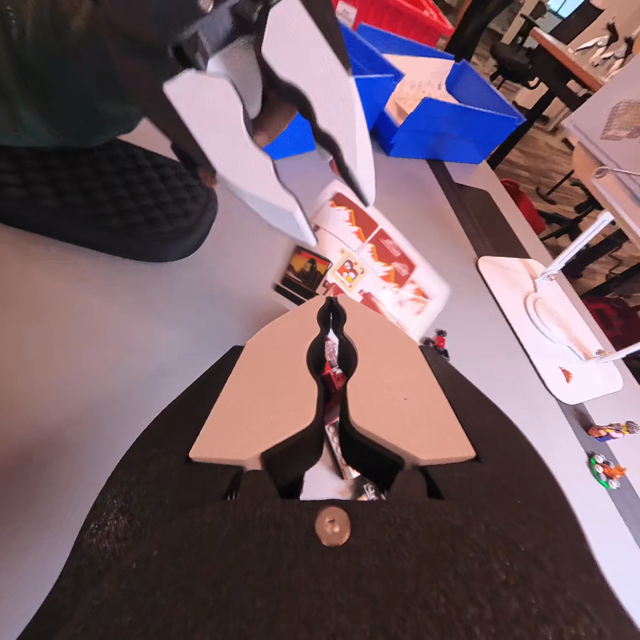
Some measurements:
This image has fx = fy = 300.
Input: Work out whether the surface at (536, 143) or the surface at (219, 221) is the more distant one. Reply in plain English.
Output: The surface at (536, 143) is the more distant one.
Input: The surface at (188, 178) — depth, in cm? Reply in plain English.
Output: About 30.2 cm from the camera.
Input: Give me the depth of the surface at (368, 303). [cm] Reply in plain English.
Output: Around 16.7 cm.
